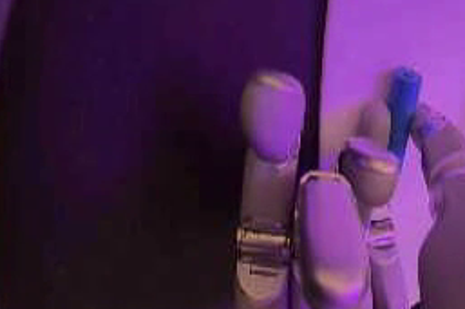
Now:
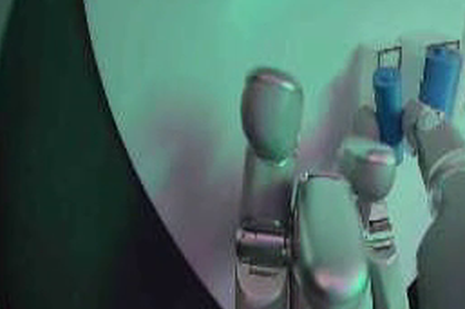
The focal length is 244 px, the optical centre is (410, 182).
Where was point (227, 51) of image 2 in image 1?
[411, 31]
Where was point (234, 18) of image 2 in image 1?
[423, 11]
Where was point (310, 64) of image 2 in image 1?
[452, 67]
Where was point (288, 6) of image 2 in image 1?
[454, 20]
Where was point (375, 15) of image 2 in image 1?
out of view
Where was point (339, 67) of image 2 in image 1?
out of view
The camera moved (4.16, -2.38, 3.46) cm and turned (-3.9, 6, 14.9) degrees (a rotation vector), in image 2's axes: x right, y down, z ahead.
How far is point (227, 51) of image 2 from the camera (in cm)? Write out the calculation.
Same point in image 1: (411, 31)
Lens distortion: too large to triangulate
Depth ≈ 7.1 cm
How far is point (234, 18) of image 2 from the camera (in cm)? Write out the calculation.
Same point in image 1: (423, 11)
Lens distortion: too large to triangulate
Depth ≈ 6.8 cm
